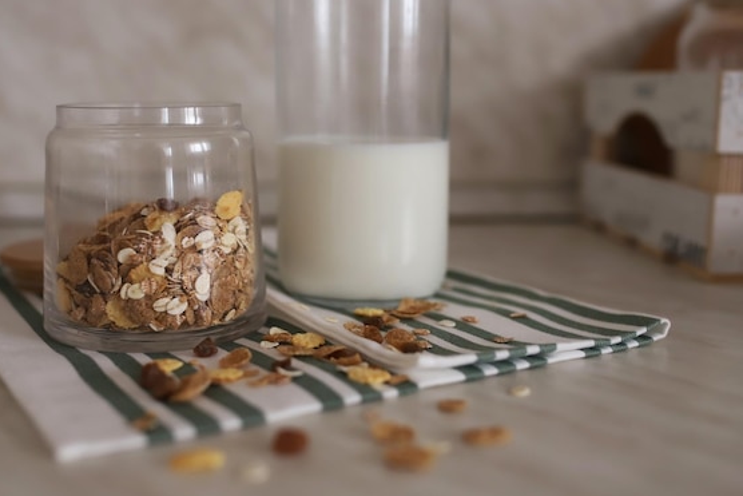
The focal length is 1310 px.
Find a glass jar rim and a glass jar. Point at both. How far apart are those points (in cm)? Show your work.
Glass jar rim: at (149, 114), depth ~ 65.4 cm
Glass jar: at (151, 226), depth ~ 63.3 cm
Offset across the image ~ 5.6 cm
Depth offset = 65.4 - 63.3 = 2.1 cm
Distance = sqrt(offset across the image**2 + depth offset**2) = sqrt(5.6**2 + 2.1**2) = 6.0 cm
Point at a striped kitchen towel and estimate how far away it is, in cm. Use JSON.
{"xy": [116, 395], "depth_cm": 57.3}
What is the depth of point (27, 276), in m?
0.76
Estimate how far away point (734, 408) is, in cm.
58.0
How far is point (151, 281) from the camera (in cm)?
62.7
